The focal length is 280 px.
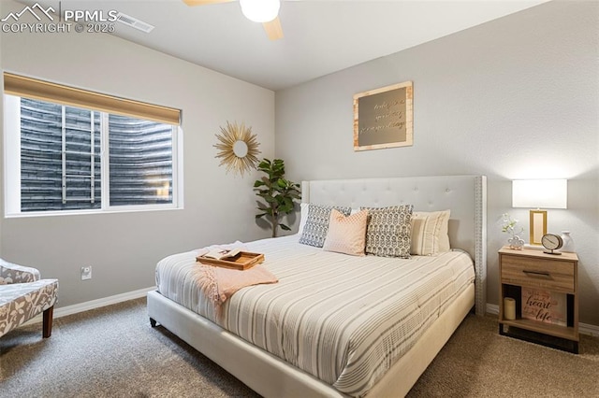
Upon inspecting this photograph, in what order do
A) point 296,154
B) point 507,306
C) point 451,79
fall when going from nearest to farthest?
1. point 507,306
2. point 451,79
3. point 296,154

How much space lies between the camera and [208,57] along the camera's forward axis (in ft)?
11.1

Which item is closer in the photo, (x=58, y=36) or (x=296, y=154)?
(x=58, y=36)

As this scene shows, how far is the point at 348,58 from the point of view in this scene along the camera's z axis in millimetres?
3400

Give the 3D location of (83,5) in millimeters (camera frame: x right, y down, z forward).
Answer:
(-1864, -1678, 2438)

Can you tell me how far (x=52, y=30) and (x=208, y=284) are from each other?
2.77m

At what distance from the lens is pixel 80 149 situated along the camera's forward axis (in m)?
2.93

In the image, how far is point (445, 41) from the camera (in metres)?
2.91

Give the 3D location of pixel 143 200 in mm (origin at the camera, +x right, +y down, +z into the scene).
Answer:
(-1878, 17, 3400)

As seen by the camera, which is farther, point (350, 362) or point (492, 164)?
point (492, 164)

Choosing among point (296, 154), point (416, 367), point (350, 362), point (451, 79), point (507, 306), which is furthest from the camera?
point (296, 154)

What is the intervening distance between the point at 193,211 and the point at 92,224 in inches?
42.1

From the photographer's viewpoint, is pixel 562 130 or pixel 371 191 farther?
pixel 371 191

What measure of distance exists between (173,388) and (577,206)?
128 inches

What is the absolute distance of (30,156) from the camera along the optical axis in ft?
8.63

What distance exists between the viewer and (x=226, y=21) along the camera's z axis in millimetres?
2635

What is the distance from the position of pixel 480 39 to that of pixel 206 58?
116 inches

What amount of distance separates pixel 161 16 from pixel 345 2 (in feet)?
5.48

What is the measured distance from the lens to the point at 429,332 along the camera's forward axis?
5.49 ft

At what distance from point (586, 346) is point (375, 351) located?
2047 millimetres

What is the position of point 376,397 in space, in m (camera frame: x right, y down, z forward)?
(0.33, 0.85, 1.20)

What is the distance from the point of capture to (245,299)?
5.21 feet

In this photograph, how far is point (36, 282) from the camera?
7.14 ft
